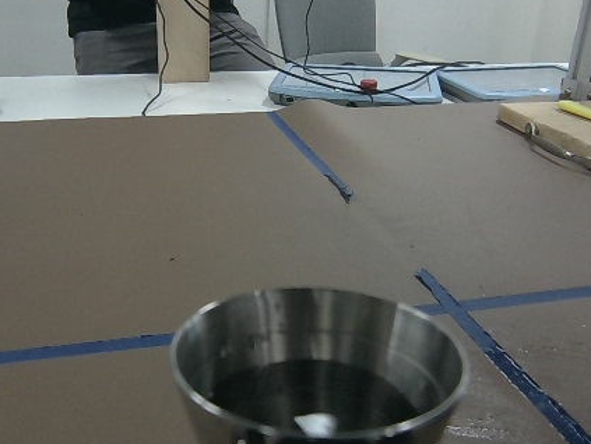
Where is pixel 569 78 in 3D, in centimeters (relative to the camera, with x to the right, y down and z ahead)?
(32.2, -16.9, 78.7)

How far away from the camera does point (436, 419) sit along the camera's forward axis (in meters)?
0.133

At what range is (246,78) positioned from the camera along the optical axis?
4.285ft

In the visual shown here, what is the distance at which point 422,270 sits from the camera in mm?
401

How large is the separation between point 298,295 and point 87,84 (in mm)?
1150

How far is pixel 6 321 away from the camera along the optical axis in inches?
12.86

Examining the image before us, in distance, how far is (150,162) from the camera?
54.9 cm

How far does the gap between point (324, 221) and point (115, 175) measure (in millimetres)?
183

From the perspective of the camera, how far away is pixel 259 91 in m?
1.215

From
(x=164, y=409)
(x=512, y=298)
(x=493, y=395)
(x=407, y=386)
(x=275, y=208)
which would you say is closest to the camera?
(x=407, y=386)

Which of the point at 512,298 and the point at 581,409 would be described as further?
the point at 512,298

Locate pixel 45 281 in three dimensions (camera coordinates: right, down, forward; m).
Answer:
(-0.143, 0.034, 0.364)

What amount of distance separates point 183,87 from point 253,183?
0.767 meters

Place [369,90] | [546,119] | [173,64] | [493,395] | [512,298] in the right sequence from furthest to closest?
[173,64] > [369,90] > [546,119] > [512,298] > [493,395]

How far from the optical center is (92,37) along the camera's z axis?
1476 millimetres

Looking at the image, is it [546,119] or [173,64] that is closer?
[546,119]

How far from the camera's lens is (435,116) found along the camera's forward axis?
71.7cm

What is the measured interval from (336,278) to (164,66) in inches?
37.24

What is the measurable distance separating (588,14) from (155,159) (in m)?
0.520

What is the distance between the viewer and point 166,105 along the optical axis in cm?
109.8

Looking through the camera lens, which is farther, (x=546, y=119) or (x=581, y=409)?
(x=546, y=119)

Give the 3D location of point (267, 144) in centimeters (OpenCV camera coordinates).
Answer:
(-2.6, -7.3, 60.9)

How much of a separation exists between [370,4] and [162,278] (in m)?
2.086
